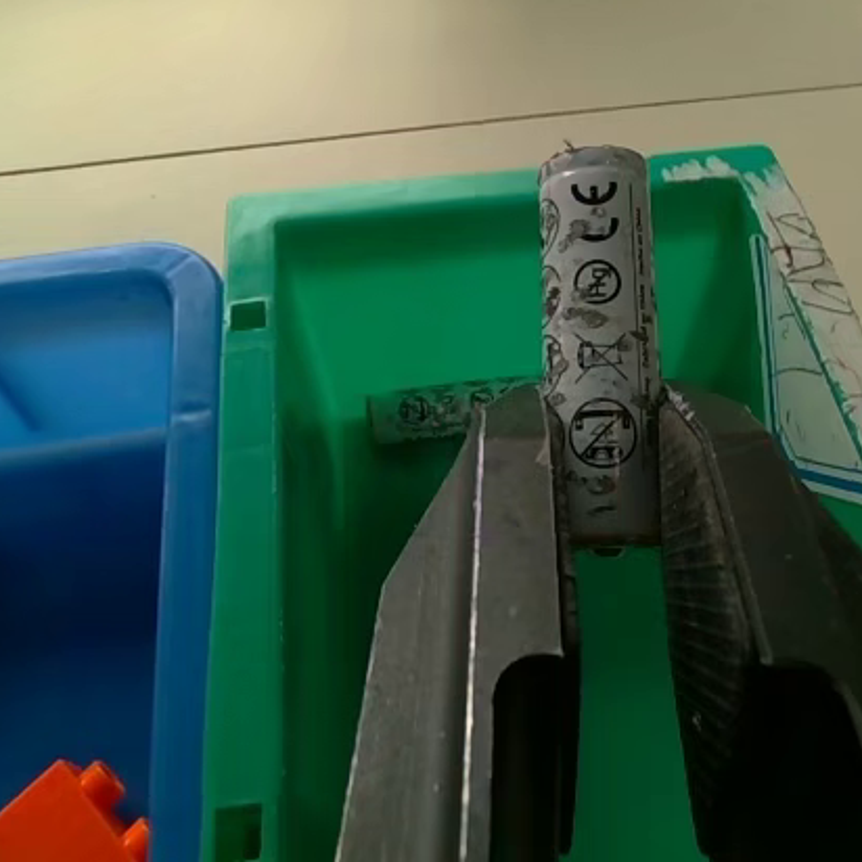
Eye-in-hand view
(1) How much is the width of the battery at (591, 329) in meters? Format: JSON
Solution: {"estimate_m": 0.013}
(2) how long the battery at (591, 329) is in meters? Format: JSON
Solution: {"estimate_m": 0.047}
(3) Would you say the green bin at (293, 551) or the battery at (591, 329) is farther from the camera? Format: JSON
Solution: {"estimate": "green bin"}
